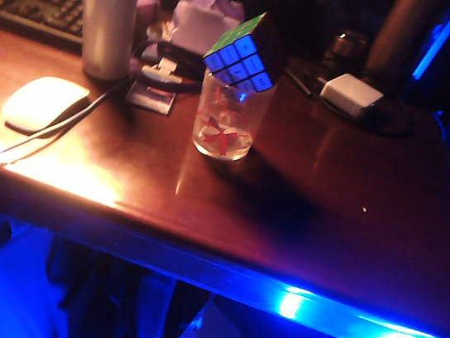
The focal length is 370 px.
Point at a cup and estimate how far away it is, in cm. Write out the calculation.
Position in the image: (230, 113)
Endpoints: (198, 110), (260, 125)
Size in pixels = √((260 - 198)² + (125 - 110)²) = 64 px
Physical size ≈ 7.3 cm
Depth = focal length × physical size / size in pixels = 370 × 7.3 / 64 = 42.2 cm
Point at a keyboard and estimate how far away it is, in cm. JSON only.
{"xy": [51, 21], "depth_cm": 55.7}
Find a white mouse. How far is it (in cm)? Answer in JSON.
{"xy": [46, 99], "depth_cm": 43.1}
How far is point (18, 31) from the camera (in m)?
0.56
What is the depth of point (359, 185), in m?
0.47
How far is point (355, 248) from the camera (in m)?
0.39
